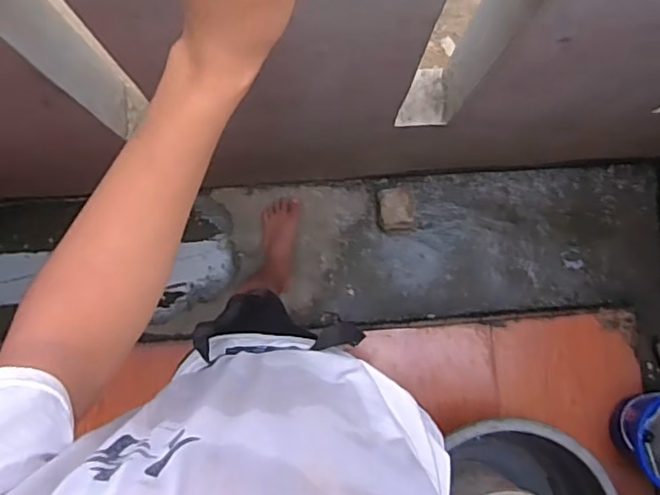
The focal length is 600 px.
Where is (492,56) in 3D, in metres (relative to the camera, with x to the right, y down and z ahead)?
(0.243, -0.284, 0.884)

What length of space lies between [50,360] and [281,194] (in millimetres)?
1284

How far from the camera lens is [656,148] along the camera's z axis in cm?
163.9

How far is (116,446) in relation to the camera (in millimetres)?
327

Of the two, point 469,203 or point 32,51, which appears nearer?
point 32,51

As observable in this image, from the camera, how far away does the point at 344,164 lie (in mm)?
1584

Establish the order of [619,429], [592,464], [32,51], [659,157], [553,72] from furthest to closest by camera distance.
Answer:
[659,157], [619,429], [592,464], [553,72], [32,51]

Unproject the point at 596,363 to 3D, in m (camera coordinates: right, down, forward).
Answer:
(0.721, 0.314, 1.587)

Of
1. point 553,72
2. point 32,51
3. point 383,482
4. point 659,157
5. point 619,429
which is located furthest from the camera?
point 659,157

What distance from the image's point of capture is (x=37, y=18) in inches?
30.07

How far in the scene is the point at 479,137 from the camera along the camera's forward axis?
1410mm

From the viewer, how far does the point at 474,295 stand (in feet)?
5.45

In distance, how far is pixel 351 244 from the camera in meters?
1.66

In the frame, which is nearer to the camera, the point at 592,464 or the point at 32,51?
the point at 32,51

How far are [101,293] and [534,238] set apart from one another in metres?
1.50

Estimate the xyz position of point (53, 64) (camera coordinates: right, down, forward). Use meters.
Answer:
(-0.360, -0.239, 0.804)

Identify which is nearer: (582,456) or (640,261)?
(582,456)

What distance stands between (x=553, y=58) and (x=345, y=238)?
90.7 centimetres

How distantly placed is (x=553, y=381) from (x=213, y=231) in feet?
3.38

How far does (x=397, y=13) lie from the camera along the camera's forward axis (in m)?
0.67

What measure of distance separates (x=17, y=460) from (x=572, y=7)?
27.40 inches

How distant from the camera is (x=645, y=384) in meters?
1.62

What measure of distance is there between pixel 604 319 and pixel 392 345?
0.61m
